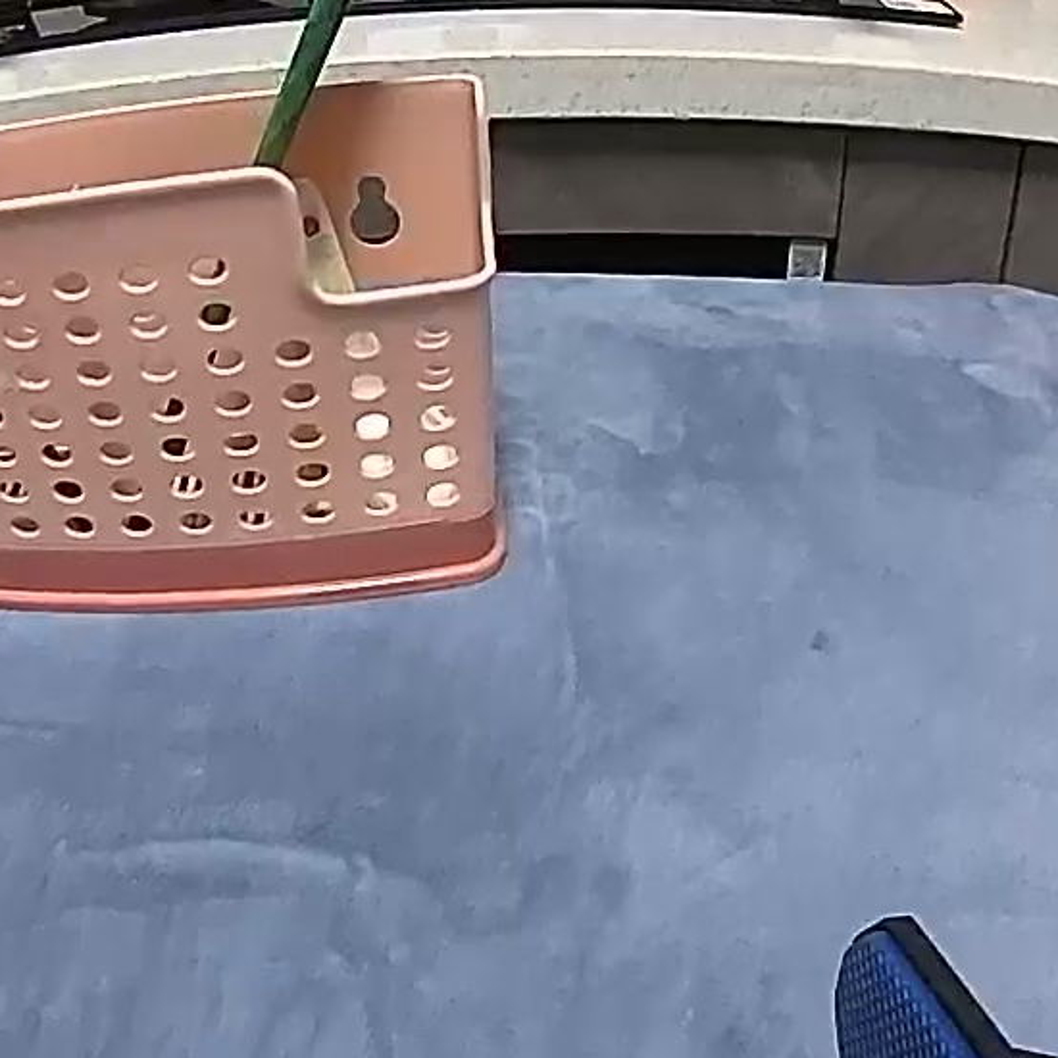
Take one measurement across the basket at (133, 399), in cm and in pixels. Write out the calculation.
True size ≈ 15.8 cm
Edges: (147, 108), (207, 606)
Size in the image = √((207 − 147)² + (606 − 108)²) = 502 px
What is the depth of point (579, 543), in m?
0.387
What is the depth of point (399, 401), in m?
0.334
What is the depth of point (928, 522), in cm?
37.8
